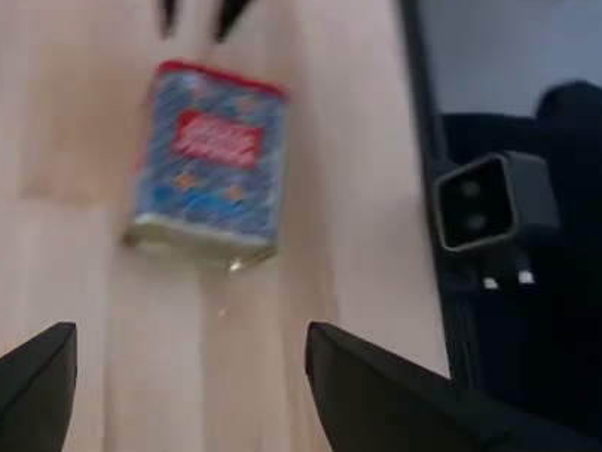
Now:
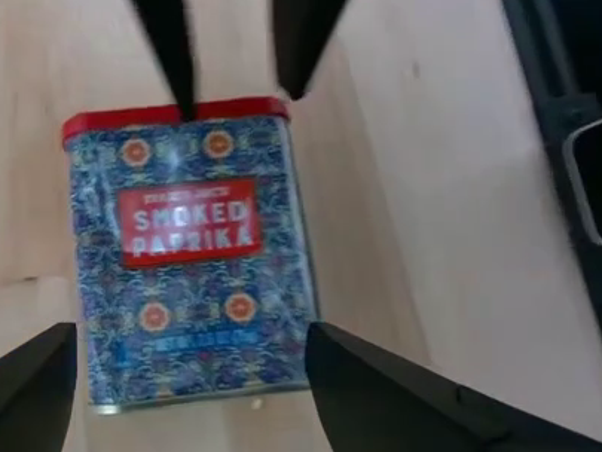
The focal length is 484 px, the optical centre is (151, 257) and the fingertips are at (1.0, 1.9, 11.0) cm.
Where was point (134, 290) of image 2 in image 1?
[175, 164]
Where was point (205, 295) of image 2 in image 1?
[215, 180]
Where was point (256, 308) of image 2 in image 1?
[242, 196]
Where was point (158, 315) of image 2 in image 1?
[185, 182]
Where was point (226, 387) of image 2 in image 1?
[216, 229]
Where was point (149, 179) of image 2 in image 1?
[201, 108]
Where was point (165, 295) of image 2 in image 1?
[193, 174]
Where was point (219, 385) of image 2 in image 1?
[212, 227]
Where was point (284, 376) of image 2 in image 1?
[251, 234]
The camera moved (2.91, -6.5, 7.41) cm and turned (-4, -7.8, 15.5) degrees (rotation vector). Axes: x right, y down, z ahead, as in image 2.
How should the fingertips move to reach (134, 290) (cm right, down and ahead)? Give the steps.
In image 1: (175, 164)
Lens distortion: small
Corrected for the turn = (175, 164) rotated by (4, 7.8, -15.5) degrees = (211, 115)
Disparity in y = 115 - 290 = -175 px
Pixels from centre = 115 - 257 = -142 px
Depth = (focal length · move down - pixels from centre · move ahead) / disparity = (484 · (-6.5) - (-142) · 7.41) / (-175) = (-3146 - (-1052.22)) / (-175) = -2093.78 / (-175) = 12.0 cm
Right of the camera = (x - centre x) · depth / focal length = (134 - 151) · 12.0 / 484 = -0.4 cm
Down from the camera = (y - centre y) · depth / focal length = (290 - 257) · 12.0 / 484 = 0.8 cm
Offset = (right, down, depth) - fingertips = (-0.4, 0.8, 12.0) - (1.0, 1.9, 11.0) = (-1.4, -1.1, 1.0) cm
If I closed now, would that point be between the fingertips? maybe
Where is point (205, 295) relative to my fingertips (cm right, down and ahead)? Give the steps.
In image 1: (215, 180)
Lens distortion: small
Corrected for the turn = (215, 180) rotated by (4, 7.8, -15.5) degrees = (256, 119)
Disparity in y = 119 - 295 = -176 px
Pixels from centre = 119 - 257 = -138 px
Depth = (focal length · move down - pixels from centre · move ahead) / disparity = (484 · (-6.5) - (-138) · 7.41) / (-176) = (-3146 - (-1022.58)) / (-176) = -2123.42 / (-176) = 12.1 cm
Right of the camera = (x - centre x) · depth / focal length = (205 - 151) · 12.1 / 484 = 1.3 cm
Down from the camera = (y - centre y) · depth / focal length = (295 - 257) · 12.1 / 484 = 1.0 cm
Offset = (right, down, depth) - fingertips = (1.3, 1.0, 12.1) - (1.0, 1.9, 11.0) = (0.3, -0.9, 1.1) cm
If I closed now, would that point be between the fingertips? maybe
